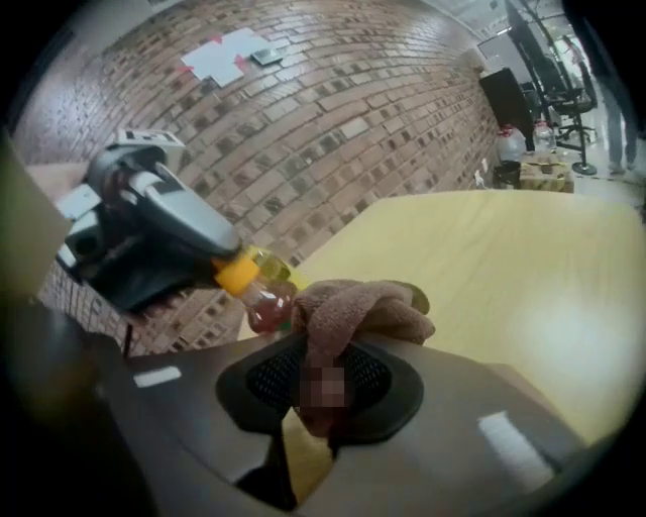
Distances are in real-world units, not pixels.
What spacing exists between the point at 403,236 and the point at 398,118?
589 mm

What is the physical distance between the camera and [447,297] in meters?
0.130

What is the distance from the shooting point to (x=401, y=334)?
0.304 feet

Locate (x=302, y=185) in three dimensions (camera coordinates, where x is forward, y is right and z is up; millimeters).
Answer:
(439, -62, 206)

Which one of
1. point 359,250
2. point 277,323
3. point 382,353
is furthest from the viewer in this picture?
point 359,250

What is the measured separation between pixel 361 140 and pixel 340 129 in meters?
0.084

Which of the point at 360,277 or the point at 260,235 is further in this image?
the point at 260,235

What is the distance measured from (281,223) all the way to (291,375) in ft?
1.377

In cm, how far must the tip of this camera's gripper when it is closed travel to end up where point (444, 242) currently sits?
20.7

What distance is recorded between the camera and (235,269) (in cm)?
10.0

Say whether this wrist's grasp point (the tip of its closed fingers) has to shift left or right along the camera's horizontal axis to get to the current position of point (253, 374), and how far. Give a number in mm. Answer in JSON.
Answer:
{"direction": "left", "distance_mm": 22}

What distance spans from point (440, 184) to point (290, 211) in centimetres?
72.5

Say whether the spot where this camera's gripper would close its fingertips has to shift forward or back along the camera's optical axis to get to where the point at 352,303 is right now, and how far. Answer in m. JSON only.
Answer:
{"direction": "back", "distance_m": 0.021}

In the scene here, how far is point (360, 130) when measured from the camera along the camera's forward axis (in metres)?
0.446

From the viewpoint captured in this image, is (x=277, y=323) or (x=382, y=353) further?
(x=277, y=323)

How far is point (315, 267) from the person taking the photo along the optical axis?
15.89 inches

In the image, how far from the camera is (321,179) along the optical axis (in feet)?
1.481

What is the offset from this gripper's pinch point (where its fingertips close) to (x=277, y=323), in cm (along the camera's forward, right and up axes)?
(1.0, -3.1, -0.5)

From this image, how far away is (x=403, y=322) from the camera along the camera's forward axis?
0.091 m

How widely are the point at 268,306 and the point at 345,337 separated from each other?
0.204ft

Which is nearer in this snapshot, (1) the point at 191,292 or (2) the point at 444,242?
(2) the point at 444,242

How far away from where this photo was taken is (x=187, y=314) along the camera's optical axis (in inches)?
16.17

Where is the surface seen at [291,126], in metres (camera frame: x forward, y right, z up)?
(0.385, -0.097, 0.388)

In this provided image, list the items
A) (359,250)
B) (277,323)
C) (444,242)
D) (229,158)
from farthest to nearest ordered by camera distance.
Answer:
(229,158), (359,250), (444,242), (277,323)

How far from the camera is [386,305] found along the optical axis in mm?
91

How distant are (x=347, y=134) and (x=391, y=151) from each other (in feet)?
0.613

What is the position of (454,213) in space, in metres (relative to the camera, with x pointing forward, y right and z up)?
(0.206, 0.222, 0.067)
